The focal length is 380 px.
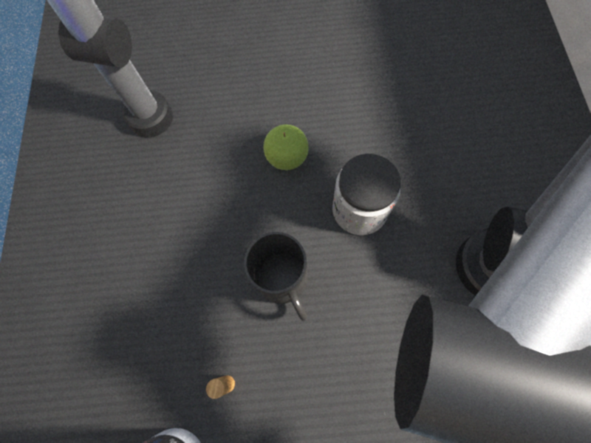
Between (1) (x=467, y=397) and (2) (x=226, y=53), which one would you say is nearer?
(1) (x=467, y=397)

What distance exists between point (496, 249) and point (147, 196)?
0.521 metres

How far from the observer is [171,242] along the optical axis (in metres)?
0.594

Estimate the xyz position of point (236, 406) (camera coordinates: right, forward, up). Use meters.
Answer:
(-0.081, 0.514, -0.254)

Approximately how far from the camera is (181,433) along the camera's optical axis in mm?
490

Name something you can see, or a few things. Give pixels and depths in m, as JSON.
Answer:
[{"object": "cylinder", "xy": [220, 386], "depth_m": 0.462}, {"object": "mug", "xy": [278, 269], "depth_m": 0.569}, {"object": "jar", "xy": [366, 193], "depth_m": 0.486}]

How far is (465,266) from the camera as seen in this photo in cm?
52.9

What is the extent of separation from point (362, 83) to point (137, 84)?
377mm

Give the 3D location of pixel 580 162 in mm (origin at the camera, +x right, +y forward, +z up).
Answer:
(182, 240, 38)

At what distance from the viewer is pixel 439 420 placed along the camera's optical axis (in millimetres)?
194

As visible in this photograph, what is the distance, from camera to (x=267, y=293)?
0.459m

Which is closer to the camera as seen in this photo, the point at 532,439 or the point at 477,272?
the point at 532,439

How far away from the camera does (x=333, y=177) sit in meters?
0.618

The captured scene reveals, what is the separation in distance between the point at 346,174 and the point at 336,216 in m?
0.094

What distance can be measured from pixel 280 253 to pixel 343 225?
0.105m

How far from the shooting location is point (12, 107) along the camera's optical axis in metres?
1.621

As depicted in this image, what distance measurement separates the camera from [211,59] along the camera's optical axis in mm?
707

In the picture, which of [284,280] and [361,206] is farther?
[284,280]
